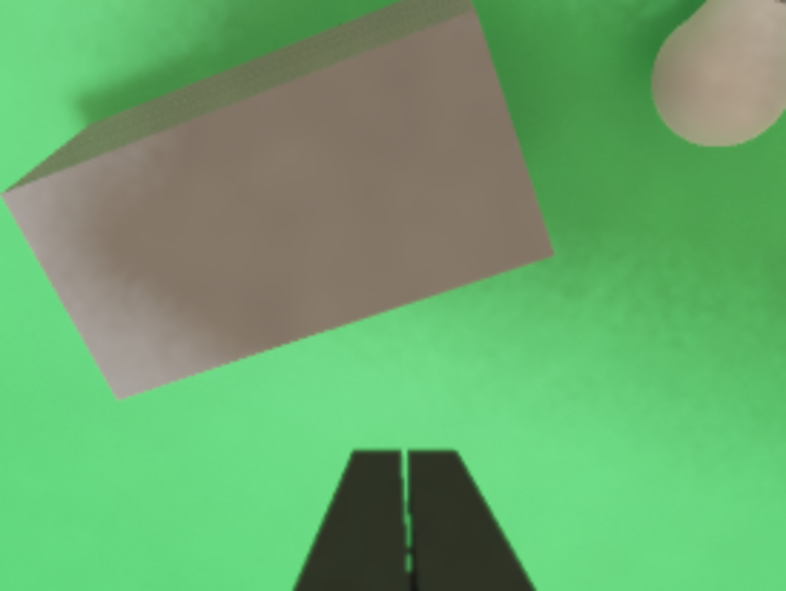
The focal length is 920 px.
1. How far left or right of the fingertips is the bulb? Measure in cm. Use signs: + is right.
5.3
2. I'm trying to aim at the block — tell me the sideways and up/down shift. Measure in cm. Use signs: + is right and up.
[-1.6, 1.5]
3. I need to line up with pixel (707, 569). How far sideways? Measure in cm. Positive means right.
7.4
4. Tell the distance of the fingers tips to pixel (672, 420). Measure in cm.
11.2
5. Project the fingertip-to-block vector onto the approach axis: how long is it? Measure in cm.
4.3
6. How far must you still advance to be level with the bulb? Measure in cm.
6.5
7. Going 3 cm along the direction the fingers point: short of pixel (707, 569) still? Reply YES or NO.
YES
